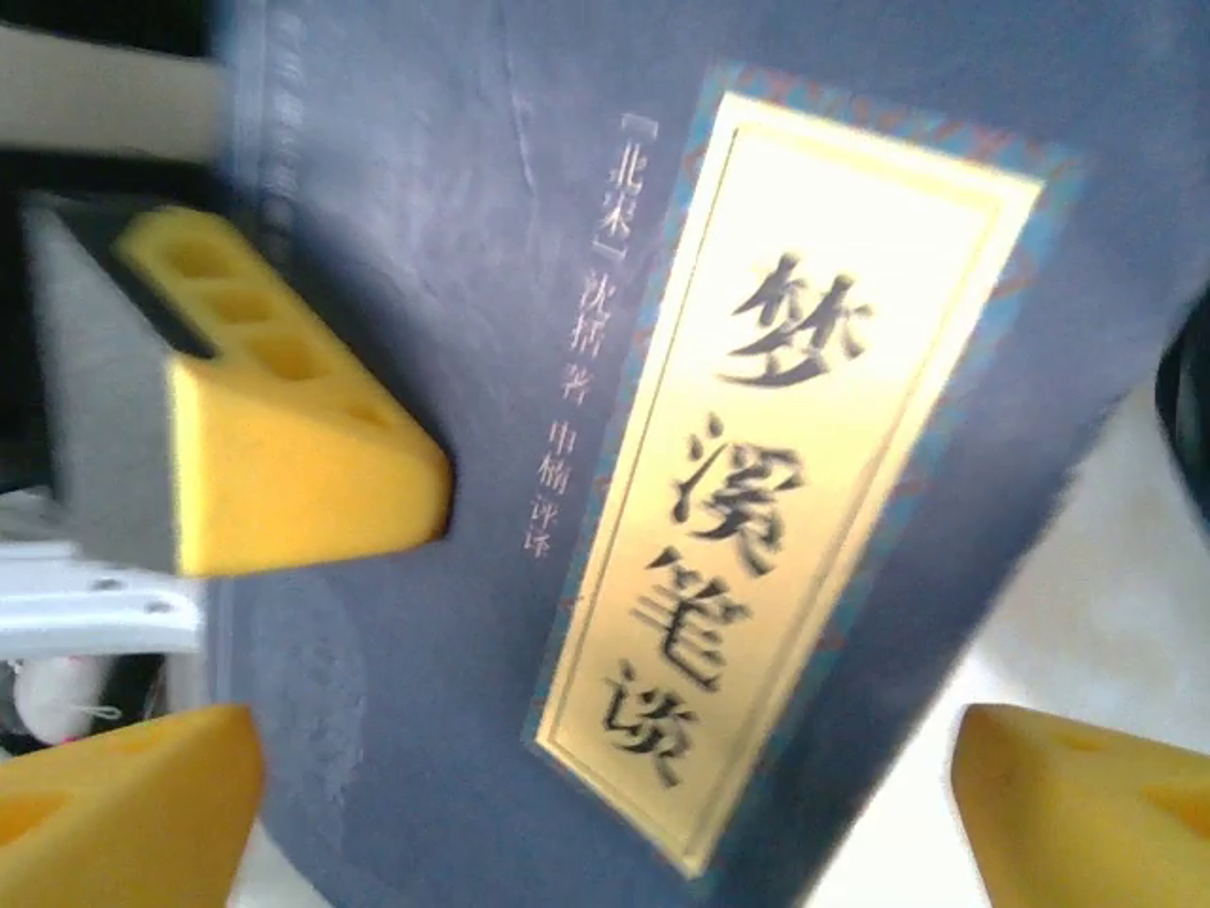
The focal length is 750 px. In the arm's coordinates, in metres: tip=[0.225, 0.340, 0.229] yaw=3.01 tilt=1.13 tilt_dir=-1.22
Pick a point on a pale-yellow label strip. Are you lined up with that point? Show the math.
Pale-yellow label strip: at (785, 473)
Spot straight below the gripper: (667, 750)
Error right in the picture ~ 0.031 m
Error up in the picture ~ 0.025 m
Picture right, in the arm's axes = (cos(yaw), sin(yaw)) = (cos(3.01), sin(3.01)) = (-0.991, 0.131)
Picture up, in the arm's axes = (-sin(yaw), cos(yaw)) = (-0.131, -0.991)
Move = error right * picture right + error up * picture up = 0.031 * (-0.991, 0.131) + 0.025 * (-0.131, -0.991) = (-0.034, -0.021) m
Target = tip + move = (0.225, 0.340) + (-0.034, -0.021) = (0.191, 0.319) m
Length of the move = sqrt((-0.034)**2 + (-0.021)**2) = 0.040 m
Lined up (within 0.02 m)? 0.040 >= 0.02, so no
